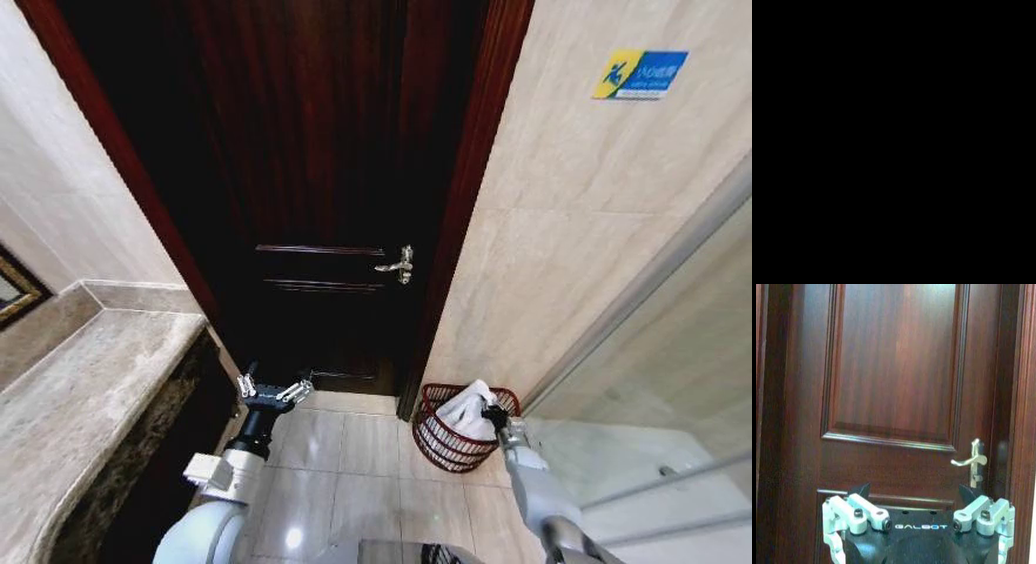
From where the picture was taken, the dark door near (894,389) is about 24.6 inches away.
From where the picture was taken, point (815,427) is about 24.2 inches away.
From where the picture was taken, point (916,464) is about 24.6 inches away.
